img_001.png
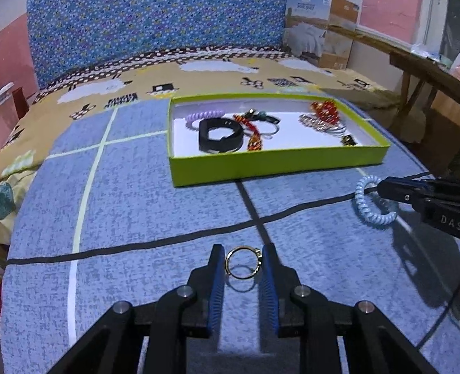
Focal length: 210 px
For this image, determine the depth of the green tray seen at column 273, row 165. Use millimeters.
200 millimeters
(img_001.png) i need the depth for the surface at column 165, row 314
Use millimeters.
63 millimeters
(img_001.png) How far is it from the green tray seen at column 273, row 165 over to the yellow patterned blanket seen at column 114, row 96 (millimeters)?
624 millimeters
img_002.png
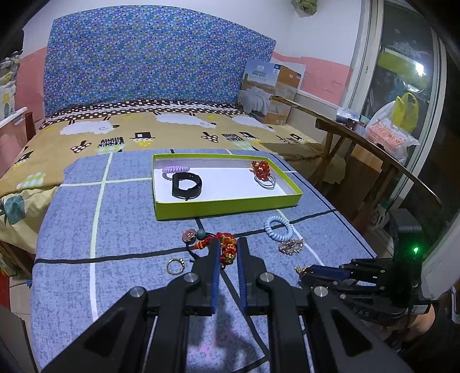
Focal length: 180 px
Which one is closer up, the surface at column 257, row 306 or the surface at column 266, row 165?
The surface at column 257, row 306
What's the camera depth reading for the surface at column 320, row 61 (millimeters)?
1021 millimeters
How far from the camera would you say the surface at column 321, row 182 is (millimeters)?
1032 millimeters
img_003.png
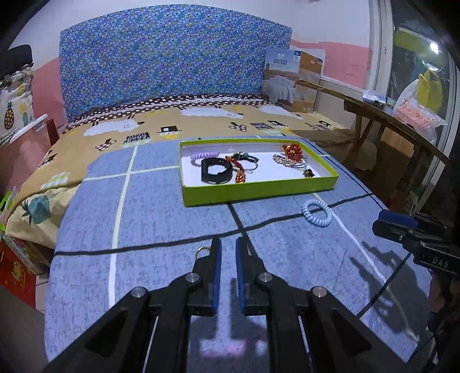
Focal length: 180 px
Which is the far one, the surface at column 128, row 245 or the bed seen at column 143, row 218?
The bed seen at column 143, row 218
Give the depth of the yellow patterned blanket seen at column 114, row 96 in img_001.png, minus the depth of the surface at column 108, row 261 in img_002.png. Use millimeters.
406 millimeters
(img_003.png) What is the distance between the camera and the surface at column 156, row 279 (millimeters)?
150 millimeters
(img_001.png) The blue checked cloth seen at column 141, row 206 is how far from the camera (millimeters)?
176 millimeters
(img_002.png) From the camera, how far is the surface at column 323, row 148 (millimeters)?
1022 millimeters
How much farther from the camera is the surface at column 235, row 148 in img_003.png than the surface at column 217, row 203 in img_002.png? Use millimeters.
101 millimeters
